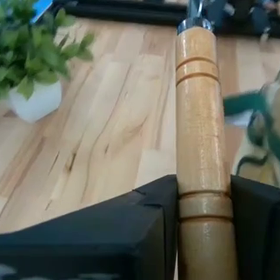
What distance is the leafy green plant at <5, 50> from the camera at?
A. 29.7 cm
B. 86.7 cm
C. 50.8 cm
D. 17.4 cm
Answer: A
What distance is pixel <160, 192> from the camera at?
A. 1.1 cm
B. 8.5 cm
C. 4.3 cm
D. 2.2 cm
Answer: B
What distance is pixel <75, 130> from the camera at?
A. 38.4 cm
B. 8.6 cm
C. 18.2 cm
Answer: A
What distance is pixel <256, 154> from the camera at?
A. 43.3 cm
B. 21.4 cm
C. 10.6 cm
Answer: B
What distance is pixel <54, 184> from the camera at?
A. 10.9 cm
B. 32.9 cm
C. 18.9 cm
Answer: B
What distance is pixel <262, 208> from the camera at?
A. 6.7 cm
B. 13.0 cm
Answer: A
